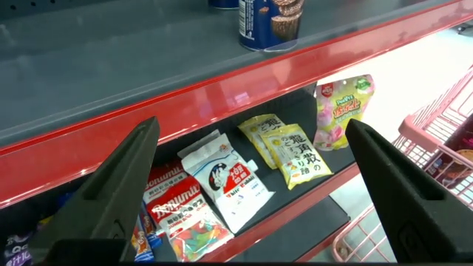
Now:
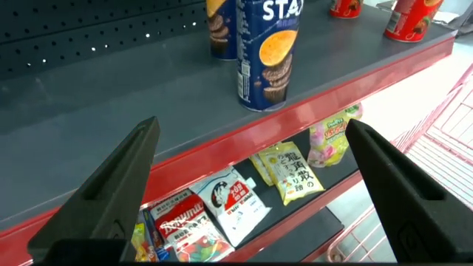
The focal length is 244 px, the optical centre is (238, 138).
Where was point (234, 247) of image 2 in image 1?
[234, 233]
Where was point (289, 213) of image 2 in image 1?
[294, 198]
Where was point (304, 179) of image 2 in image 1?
[310, 162]
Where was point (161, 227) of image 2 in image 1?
[153, 211]
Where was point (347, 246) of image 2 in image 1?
[354, 239]
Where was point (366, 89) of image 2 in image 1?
[390, 40]
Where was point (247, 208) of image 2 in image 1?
[248, 192]
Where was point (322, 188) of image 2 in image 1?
[330, 172]
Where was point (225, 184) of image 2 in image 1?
[224, 166]
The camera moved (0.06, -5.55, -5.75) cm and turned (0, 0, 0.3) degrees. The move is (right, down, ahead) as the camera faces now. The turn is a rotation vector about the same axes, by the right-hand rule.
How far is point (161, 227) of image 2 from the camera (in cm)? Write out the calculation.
In image 1: (153, 211)
Lens distortion: small
Corrected for the turn = (153, 211) rotated by (0, 0, -0.3) degrees = (153, 211)
Shift in y = 211 − 227 = -16 px
Pixels from centre = 211 − 138 = 73 px
Depth = (focal length × move down − pixels from centre × move ahead) ÷ shift = (244 × (-5.55) − 73 × (-5.75)) ÷ (-16) = (-1354.2 − (-419.75)) ÷ (-16) = -934.45 ÷ (-16) = 58.4 cm
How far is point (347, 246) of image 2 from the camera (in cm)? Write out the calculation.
In image 1: (354, 239)
Lens distortion: small
Corrected for the turn = (354, 239) rotated by (0, 0, -0.3) degrees = (355, 238)
Shift in x = 355 − 347 = 8 px, too small to triangulate
Depth ≈ 100.5 cm
